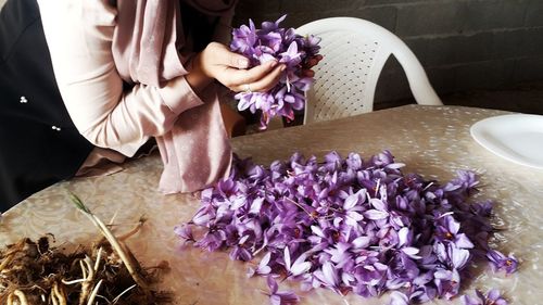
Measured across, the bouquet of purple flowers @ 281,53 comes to seventeen centimetres.
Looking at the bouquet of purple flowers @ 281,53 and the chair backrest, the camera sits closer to the bouquet of purple flowers.
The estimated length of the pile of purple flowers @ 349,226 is sixty-one centimetres.
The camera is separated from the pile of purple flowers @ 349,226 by one hundred forty-eight centimetres.
